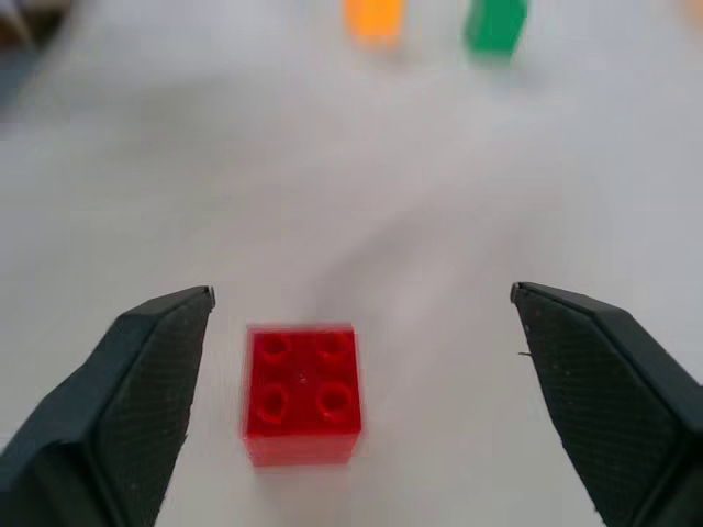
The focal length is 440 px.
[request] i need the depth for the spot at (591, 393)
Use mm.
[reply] 74mm.
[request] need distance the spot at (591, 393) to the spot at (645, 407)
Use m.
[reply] 0.012m.
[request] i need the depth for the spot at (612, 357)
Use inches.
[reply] 2.7in.
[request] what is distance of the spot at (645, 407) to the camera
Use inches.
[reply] 2.4in.
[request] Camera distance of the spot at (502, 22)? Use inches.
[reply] 12.0in.
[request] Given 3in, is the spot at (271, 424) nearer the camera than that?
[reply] No.
